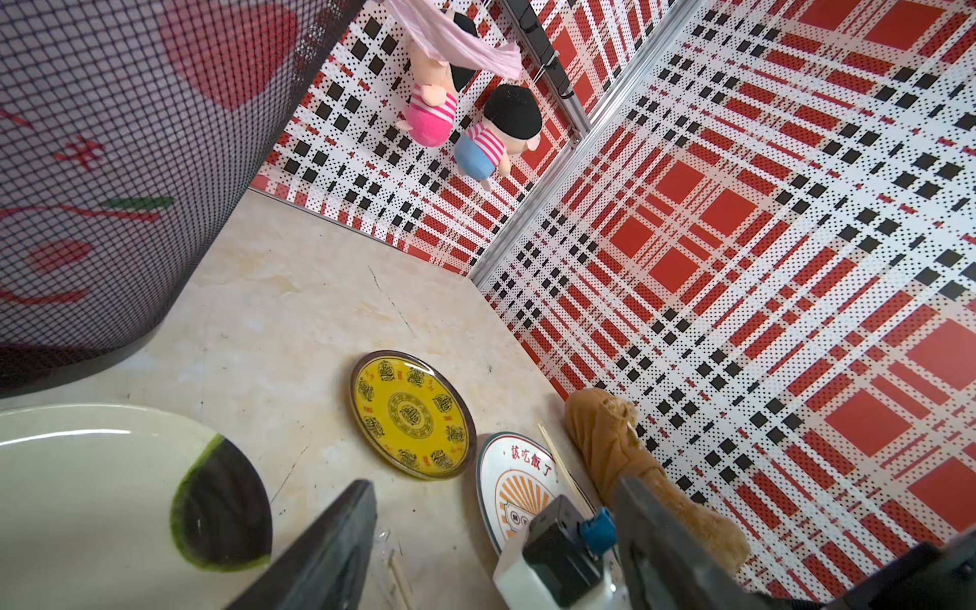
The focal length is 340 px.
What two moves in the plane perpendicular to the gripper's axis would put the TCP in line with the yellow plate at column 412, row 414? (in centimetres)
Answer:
The sideways and vertical offset from the gripper's axis to the yellow plate at column 412, row 414 is 8.6 centimetres to the left and 17.5 centimetres down.
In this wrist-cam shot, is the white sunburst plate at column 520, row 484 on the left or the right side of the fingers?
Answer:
Pretty sure it's right.
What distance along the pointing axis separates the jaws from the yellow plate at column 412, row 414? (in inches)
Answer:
8.3 inches forward.
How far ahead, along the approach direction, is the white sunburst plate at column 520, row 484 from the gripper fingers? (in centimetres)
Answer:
20.2 centimetres more.
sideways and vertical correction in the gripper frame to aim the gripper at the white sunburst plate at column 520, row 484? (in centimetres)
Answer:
The gripper should go 3.1 centimetres to the right and 26.6 centimetres down.
